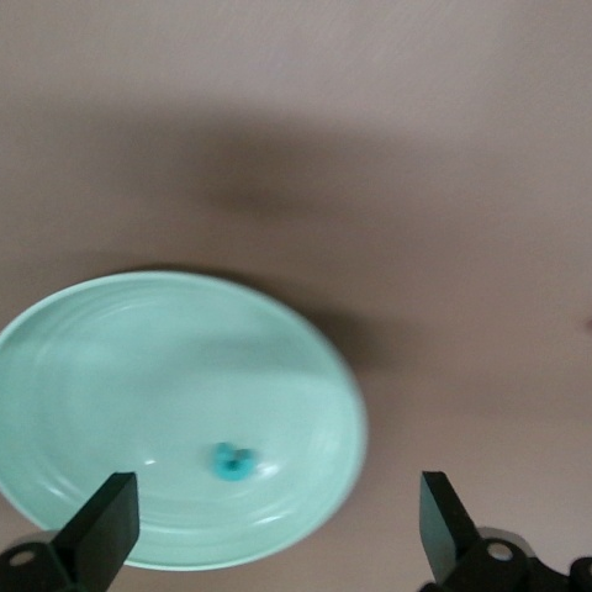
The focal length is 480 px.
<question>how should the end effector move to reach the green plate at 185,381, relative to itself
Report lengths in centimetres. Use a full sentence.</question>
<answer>Along the gripper's own axes, the green plate at 185,381 is offset from the fingertips by 5.7 cm left, 1.1 cm up and 9.2 cm forward.</answer>
